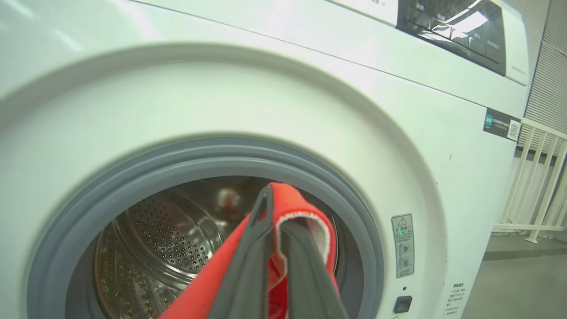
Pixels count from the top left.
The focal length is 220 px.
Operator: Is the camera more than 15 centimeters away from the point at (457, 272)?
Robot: yes
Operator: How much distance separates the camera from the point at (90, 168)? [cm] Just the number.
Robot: 15.0
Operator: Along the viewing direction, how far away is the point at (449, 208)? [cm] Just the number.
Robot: 20.8
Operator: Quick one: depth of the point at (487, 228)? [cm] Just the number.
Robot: 21.8
